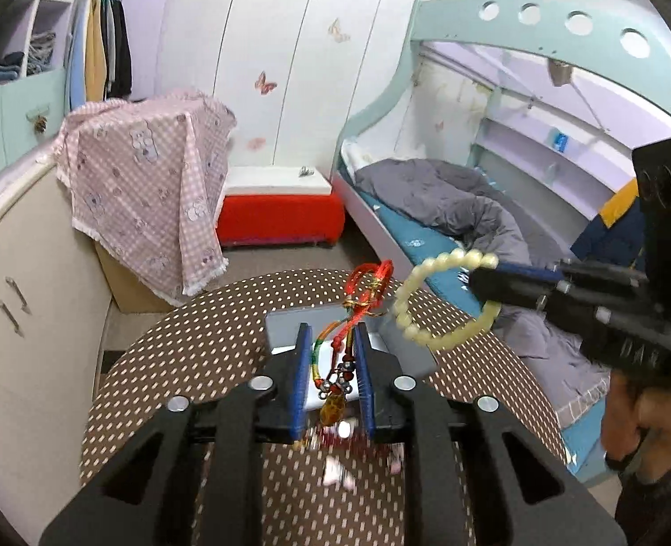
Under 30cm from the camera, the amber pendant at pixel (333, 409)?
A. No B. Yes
B. Yes
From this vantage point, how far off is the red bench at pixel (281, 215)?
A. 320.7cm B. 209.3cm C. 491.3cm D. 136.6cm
D. 136.6cm
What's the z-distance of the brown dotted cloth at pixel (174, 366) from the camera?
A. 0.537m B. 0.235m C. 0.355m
B. 0.235m
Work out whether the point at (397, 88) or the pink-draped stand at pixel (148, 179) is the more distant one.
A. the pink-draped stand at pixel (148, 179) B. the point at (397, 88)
B. the point at (397, 88)
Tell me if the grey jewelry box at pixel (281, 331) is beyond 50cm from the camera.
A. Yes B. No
B. No
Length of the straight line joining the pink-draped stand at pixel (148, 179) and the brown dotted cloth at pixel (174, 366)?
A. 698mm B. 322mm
A. 698mm
